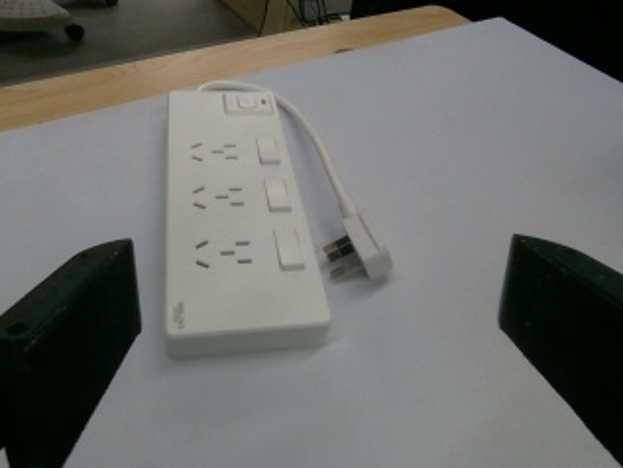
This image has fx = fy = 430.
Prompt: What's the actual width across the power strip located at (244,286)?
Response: about 3.2 inches

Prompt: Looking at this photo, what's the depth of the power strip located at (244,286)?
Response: about 9.0 inches

